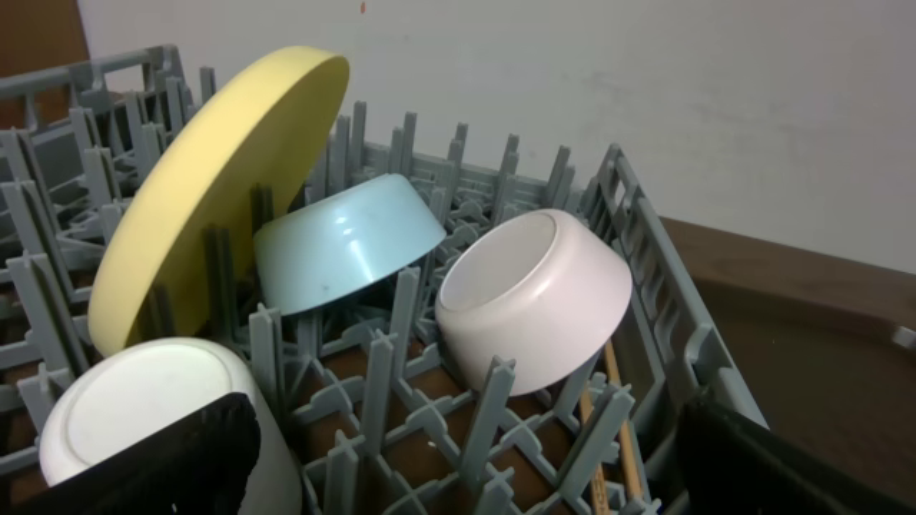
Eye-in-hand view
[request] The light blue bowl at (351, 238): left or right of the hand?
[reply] left
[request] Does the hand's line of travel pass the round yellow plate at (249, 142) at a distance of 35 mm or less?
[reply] No.
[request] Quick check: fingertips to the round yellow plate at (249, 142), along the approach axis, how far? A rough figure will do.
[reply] Looks like 92 mm.
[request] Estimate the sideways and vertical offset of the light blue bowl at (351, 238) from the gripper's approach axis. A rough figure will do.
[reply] The gripper should go 56 mm left and 24 mm down.
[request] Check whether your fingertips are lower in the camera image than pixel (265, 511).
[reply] No.
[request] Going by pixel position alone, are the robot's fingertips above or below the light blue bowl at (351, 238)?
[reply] The robot's fingertips appear below the light blue bowl at (351, 238) in the image.
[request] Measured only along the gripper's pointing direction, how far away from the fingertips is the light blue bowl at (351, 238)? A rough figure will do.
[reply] I'd say 148 mm.
